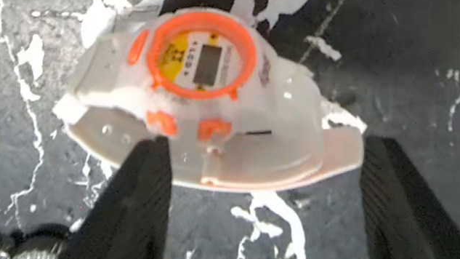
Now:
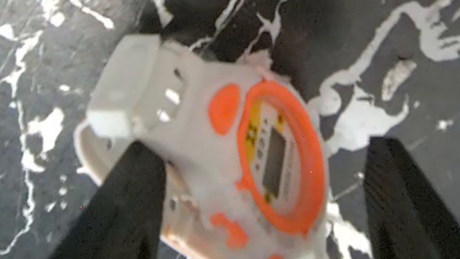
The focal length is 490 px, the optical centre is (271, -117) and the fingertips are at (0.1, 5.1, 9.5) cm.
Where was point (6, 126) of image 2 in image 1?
[2, 62]
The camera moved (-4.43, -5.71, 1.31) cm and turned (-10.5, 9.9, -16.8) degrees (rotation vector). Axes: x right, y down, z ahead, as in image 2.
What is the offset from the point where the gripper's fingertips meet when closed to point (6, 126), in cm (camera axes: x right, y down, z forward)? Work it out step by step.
Same point in image 1: (2, 62)
Lens distortion: small
Corrected for the turn = (2, 62) rotated by (10.5, -9.9, 16.8) degrees = (-140, -121)
Shift in y = -121 - 126 = -247 px
Pixels from centre = -121 - (-117) = -4 px
Depth = (focal length * move down - pixels from centre * move ahead) / shift = (490 * (-5.71) - (-4) * 1.31) / (-247) = (-2797.9 - (-5.24)) / (-247) = -2792.66 / (-247) = 11.3 cm
Right of the camera ~ -6.1 cm
Down from the camera ~ 5.2 cm
Offset = (right, down, depth) - fingertips = (-6.1, 5.2, 11.3) - (0.1, 5.1, 9.5) = (-6.2, 0.1, 1.8) cm
Between the fingers? no
